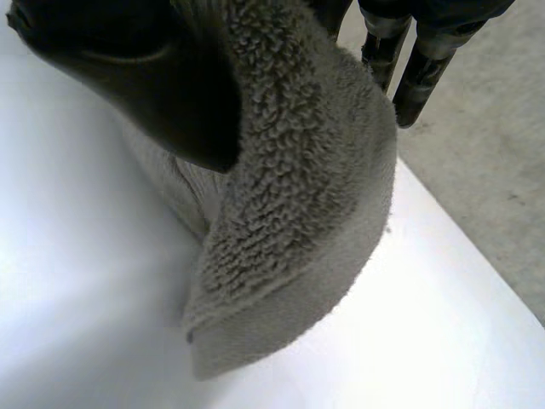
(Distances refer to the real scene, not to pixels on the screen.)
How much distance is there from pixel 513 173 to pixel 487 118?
106 millimetres

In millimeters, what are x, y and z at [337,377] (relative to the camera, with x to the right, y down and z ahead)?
(59, 152, 288)

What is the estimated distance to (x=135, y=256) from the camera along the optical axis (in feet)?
0.815

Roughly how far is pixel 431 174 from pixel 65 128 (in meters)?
0.631

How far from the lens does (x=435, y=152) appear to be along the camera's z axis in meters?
0.656

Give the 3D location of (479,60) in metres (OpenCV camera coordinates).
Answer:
(0.367, -0.247, 0.579)

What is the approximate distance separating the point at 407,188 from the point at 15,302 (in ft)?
1.958

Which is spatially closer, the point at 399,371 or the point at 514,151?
the point at 399,371

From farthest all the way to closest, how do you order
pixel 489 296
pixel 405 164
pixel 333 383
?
pixel 405 164 → pixel 489 296 → pixel 333 383

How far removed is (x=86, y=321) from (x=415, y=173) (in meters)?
0.646

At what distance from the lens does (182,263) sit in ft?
0.865

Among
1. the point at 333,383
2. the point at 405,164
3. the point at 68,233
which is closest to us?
the point at 68,233

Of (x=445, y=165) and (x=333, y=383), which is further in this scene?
(x=445, y=165)

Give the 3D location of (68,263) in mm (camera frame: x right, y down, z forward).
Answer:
(-135, 42, 224)

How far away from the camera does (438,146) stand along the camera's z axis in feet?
2.135

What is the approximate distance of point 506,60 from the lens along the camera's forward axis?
0.558 meters

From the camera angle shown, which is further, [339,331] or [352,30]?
[352,30]

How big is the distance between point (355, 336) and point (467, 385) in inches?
6.55

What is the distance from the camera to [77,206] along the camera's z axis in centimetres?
24.5

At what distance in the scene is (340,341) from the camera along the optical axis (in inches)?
12.20

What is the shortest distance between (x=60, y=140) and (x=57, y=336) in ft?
0.509

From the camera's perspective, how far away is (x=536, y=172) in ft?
1.857

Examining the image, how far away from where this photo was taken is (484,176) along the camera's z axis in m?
0.614
